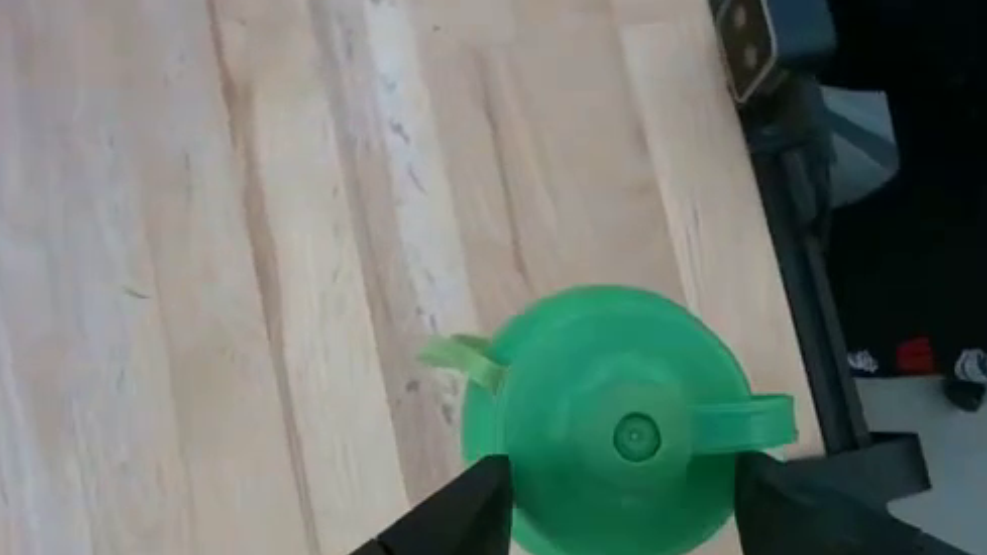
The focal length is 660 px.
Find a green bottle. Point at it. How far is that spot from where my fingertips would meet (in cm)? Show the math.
Where the fingertips would meet: pixel (622, 476), depth ≈ 11.0 cm
Green bottle: pixel (606, 430), depth ≈ 10.2 cm
Ahead = object depth - fingertip depth = 10.2 - 11.0 = -0.8 cm
Right of the fingertips ≈ -0.3 cm
Down from the fingertips ≈ -0.8 cm
Total distance = √(ahead² + right² + down²) = √((-0.8)² + (-0.3)² + (-0.8)²) = 1.2 cm
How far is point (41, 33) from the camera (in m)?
0.303
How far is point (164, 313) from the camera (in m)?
0.291
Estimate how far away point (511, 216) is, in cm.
29.4
